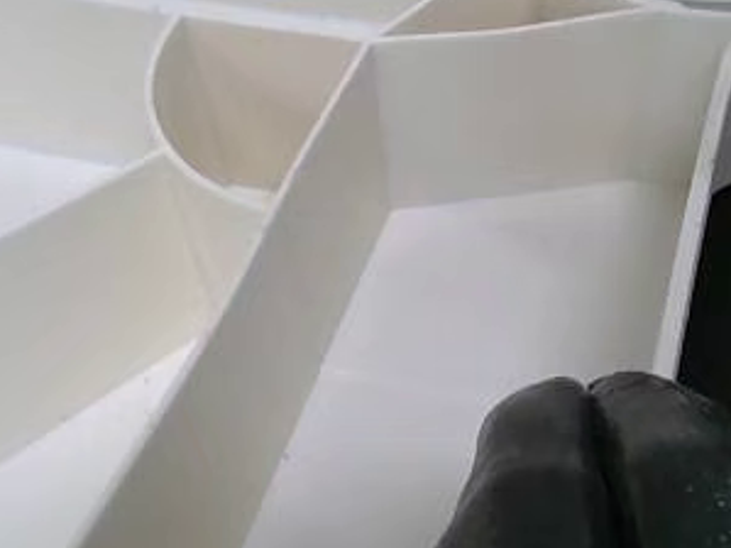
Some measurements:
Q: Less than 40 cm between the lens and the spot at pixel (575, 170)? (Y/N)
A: Y.
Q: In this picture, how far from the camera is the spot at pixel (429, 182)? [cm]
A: The depth is 21.3 cm.
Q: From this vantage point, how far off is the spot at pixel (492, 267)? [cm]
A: Depth: 20.1 cm.
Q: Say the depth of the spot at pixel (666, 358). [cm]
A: Approximately 15.8 cm.
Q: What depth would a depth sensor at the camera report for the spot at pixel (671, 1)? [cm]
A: 18.7 cm.
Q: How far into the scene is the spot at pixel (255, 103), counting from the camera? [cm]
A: Around 20.4 cm.
